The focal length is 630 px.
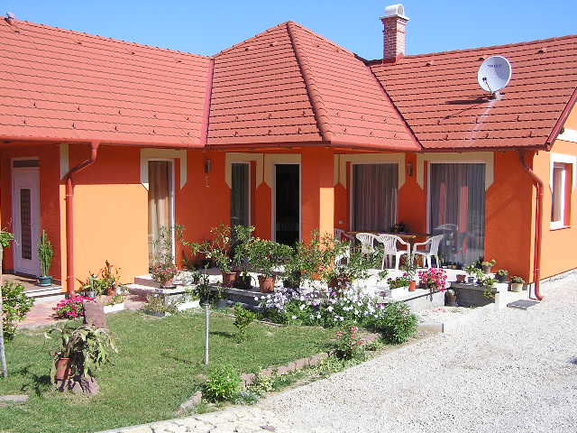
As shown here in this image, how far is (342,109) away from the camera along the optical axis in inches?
512

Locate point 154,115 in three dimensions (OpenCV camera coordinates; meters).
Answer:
(-2.76, -2.08, 13.09)

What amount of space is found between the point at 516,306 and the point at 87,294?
7.92 m

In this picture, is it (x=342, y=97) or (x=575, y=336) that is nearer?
(x=575, y=336)

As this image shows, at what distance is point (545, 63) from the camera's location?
1397 cm

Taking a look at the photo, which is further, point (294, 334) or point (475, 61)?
point (475, 61)

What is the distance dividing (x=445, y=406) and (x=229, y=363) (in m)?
2.73

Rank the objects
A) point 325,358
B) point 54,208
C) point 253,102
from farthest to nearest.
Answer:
point 253,102, point 54,208, point 325,358

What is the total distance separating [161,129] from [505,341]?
760cm

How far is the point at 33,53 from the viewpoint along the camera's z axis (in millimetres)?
12641

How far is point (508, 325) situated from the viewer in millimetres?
10633

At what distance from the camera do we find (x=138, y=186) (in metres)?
12.7

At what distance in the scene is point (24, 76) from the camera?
1188cm

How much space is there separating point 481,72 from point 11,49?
31.9 feet

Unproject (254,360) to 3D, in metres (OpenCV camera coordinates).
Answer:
(-0.44, 1.86, 8.20)

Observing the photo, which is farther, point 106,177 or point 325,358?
point 106,177

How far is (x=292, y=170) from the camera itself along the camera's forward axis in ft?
47.8

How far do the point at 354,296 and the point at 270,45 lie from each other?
24.8 feet

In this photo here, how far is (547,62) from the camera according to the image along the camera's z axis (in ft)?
45.8

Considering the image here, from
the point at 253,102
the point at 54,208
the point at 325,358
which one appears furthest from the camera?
the point at 253,102

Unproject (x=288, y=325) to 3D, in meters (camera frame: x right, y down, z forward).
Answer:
(-0.01, 1.73, 10.09)

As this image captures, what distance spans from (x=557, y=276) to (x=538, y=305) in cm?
232

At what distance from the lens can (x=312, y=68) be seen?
14039 mm
